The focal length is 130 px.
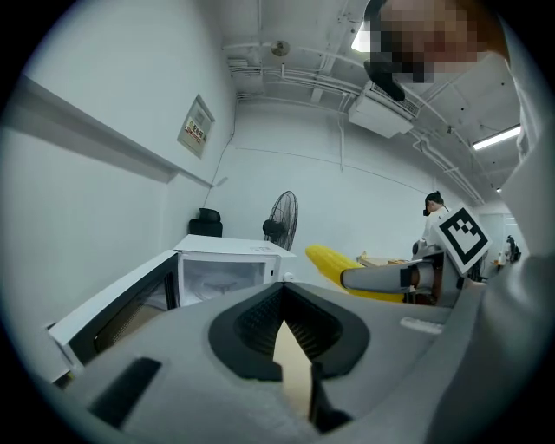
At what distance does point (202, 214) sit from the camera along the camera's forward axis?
1.385 meters

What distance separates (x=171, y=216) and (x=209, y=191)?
0.698 m

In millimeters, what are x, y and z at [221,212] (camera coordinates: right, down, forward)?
(-839, -98, 1753)

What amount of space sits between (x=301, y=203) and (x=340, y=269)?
1671 mm

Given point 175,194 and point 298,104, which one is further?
point 298,104

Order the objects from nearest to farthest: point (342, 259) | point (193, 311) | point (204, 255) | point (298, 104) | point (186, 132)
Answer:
point (193, 311)
point (342, 259)
point (204, 255)
point (186, 132)
point (298, 104)

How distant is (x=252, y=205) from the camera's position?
1771 millimetres

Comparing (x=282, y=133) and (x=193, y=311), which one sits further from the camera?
(x=282, y=133)

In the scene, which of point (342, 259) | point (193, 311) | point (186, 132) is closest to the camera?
point (193, 311)

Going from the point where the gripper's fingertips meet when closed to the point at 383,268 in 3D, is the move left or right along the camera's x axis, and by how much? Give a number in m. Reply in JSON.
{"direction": "right", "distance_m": 0.105}

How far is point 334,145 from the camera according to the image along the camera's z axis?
1.825 m

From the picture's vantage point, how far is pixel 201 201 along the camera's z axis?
1.499 meters

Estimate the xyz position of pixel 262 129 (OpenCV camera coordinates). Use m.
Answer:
(-0.290, -1.401, 1.788)

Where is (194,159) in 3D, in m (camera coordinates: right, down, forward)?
(-0.895, -0.631, 1.145)

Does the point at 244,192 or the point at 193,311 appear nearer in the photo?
the point at 193,311

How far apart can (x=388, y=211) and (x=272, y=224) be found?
1.977 m

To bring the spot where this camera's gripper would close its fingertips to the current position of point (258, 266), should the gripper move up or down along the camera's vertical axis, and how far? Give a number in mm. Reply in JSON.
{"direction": "down", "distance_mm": 142}

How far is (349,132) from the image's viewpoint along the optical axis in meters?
1.830

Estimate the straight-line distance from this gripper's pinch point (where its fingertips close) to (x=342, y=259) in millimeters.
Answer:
104

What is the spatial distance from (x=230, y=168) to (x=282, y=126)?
41.27 inches

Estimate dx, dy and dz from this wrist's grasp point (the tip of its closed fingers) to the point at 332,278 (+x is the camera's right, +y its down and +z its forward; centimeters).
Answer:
(6.2, 2.7, 5.3)

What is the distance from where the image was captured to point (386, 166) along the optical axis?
73.04 inches

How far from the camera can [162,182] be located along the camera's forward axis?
0.930 metres

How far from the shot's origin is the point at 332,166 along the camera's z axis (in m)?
1.820

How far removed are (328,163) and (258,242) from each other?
5.605ft

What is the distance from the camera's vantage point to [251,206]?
1.770m

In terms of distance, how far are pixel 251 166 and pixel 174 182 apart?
1050mm
